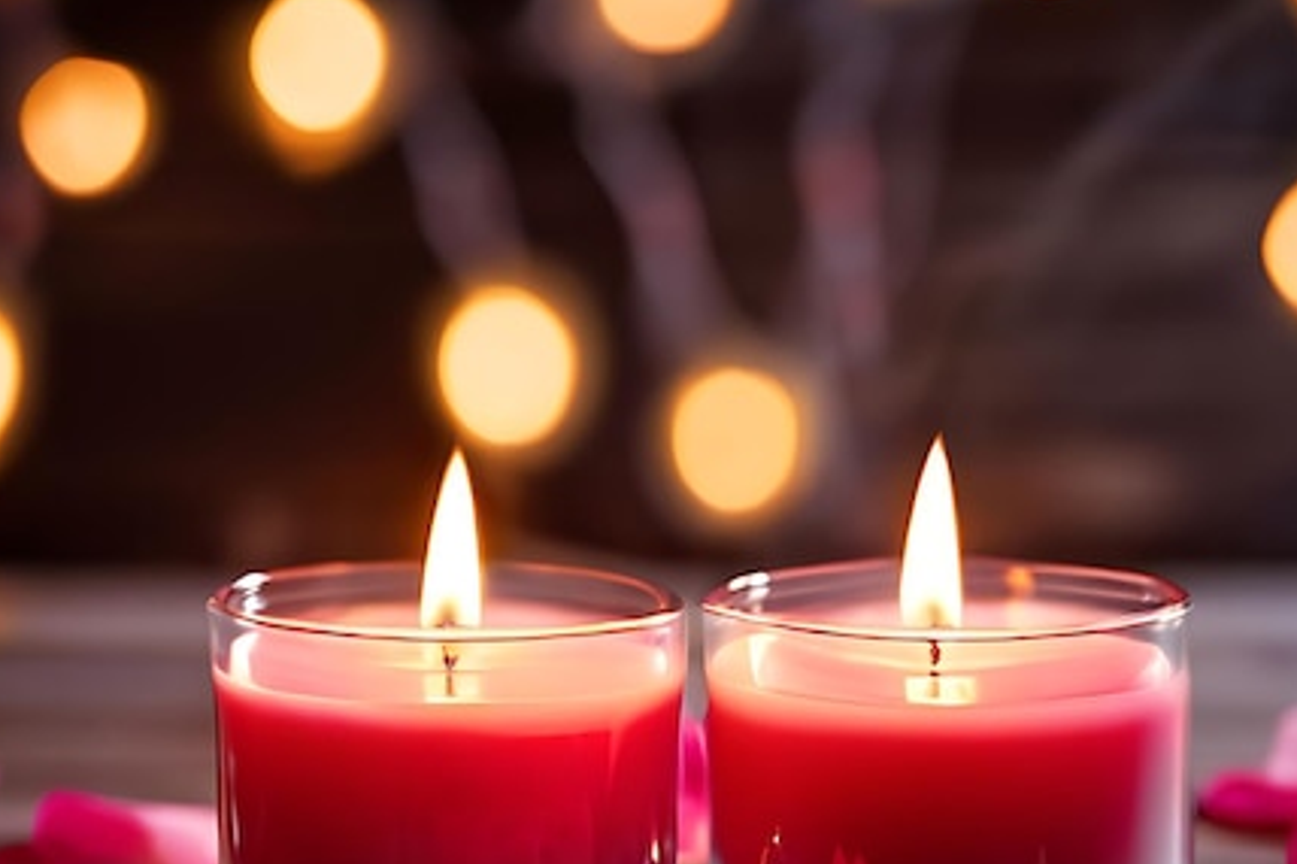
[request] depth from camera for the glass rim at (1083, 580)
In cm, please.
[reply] approximately 61.0 cm
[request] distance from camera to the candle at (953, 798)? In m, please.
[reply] approximately 0.556 m
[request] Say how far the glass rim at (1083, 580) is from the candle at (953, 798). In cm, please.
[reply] approximately 6.8 cm
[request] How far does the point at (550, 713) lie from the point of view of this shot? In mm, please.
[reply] approximately 559 mm
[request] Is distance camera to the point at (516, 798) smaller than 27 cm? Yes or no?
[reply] no
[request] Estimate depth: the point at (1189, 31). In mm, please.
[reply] approximately 912 mm
